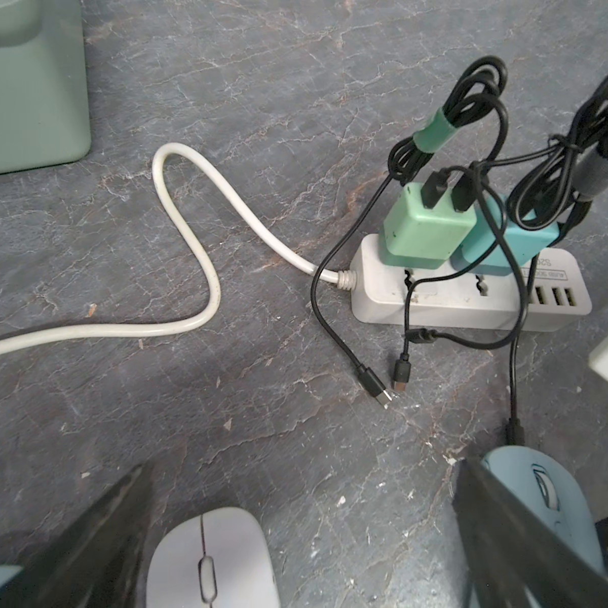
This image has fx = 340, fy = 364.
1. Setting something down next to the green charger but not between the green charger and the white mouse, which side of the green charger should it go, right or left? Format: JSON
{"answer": "right"}
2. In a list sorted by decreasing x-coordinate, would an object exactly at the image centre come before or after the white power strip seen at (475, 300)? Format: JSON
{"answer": "after"}
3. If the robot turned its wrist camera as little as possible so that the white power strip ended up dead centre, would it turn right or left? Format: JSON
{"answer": "right"}
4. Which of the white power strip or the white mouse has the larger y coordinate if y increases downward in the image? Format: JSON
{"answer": "the white mouse"}
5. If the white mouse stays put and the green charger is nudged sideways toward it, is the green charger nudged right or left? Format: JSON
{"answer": "left"}
